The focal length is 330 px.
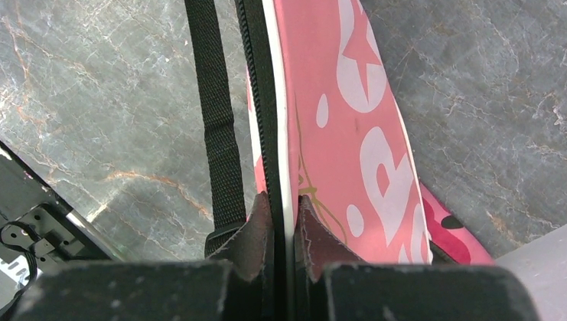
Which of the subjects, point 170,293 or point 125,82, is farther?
point 125,82

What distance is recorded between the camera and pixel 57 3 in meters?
0.29

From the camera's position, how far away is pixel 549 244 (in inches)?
14.87

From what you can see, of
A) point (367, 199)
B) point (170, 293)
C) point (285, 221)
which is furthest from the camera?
point (367, 199)

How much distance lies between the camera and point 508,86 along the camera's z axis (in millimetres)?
311

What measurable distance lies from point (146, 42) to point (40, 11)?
93 millimetres

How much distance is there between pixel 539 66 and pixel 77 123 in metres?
0.45

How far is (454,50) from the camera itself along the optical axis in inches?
11.82

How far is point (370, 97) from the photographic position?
8.87 inches

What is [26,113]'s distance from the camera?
1.083 feet

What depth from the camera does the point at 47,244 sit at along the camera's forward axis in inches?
14.84

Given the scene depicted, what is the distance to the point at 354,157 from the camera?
0.19 m

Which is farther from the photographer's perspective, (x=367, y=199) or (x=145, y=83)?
(x=145, y=83)

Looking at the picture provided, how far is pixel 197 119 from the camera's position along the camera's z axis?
329 mm

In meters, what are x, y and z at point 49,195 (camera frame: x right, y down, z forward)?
(-0.256, 0.039, 0.364)

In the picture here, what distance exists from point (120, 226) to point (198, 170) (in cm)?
11.8

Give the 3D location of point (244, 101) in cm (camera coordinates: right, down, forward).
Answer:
(-3.7, -5.7, 32.2)

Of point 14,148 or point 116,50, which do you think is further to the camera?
point 14,148

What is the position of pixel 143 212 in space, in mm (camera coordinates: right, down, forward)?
(-155, 58, 369)

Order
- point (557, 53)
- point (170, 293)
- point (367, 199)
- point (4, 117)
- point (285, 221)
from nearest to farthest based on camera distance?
point (170, 293) → point (285, 221) → point (367, 199) → point (557, 53) → point (4, 117)

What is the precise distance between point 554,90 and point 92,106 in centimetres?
44.9

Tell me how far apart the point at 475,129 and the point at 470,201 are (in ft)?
0.27

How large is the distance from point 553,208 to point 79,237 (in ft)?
1.75
